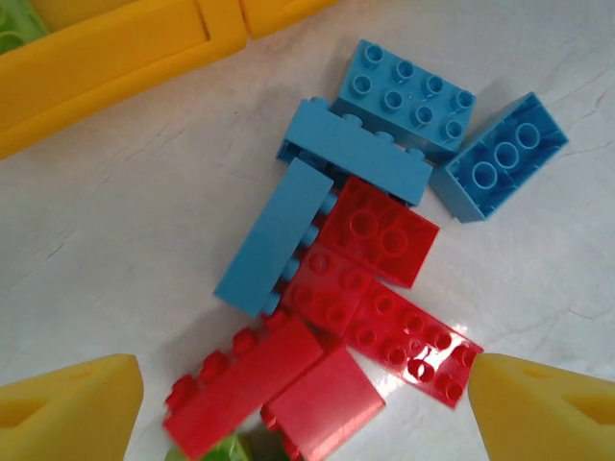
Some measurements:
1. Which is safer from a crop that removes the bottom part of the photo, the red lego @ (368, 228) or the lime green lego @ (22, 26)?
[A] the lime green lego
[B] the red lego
[A] the lime green lego
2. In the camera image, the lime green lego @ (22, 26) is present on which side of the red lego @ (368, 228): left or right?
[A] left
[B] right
[A] left
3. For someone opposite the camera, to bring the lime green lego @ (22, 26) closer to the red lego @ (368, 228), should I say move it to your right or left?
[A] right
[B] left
[B] left
